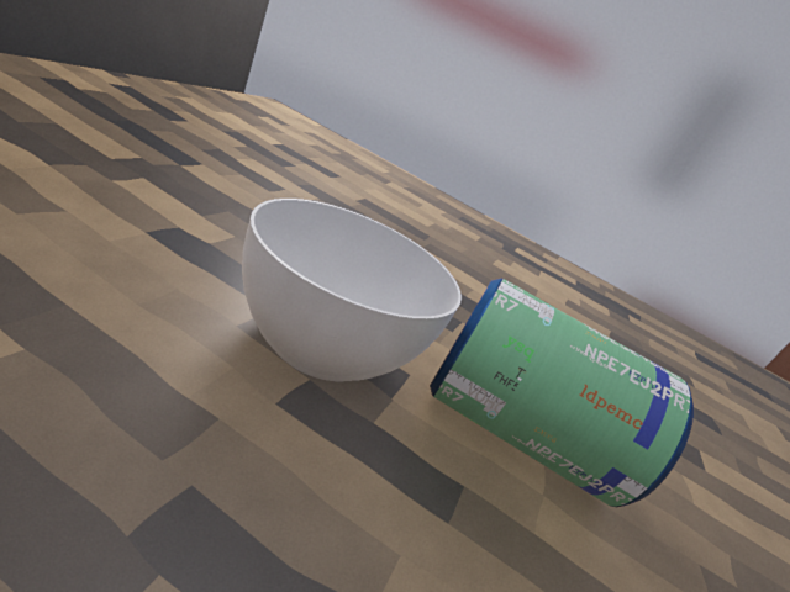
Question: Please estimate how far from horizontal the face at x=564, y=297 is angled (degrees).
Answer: 0

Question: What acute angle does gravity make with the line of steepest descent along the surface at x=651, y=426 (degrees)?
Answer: 36

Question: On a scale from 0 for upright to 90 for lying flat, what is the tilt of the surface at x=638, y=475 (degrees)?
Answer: 2

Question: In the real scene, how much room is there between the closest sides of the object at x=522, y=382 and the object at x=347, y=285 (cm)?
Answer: 0.7

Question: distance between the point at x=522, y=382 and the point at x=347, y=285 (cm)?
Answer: 12.5

